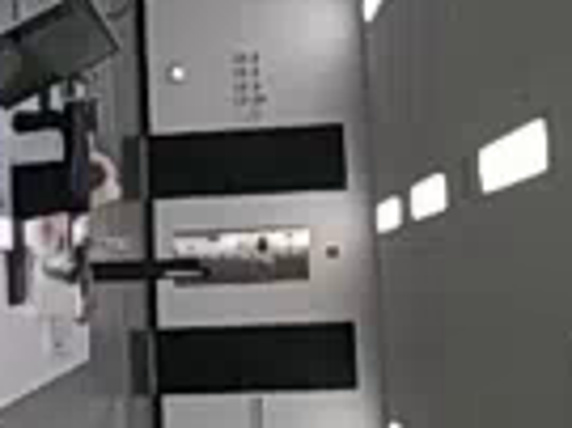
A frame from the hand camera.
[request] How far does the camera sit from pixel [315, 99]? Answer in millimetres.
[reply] 7380 mm
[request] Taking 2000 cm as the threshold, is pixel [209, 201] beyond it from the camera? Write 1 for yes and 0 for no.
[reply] 0
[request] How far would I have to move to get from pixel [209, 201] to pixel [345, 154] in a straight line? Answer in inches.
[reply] 44.4 in
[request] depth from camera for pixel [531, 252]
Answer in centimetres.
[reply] 489.0 cm
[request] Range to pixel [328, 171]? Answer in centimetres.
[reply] 743.4 cm
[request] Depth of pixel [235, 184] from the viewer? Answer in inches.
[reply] 290.6 in
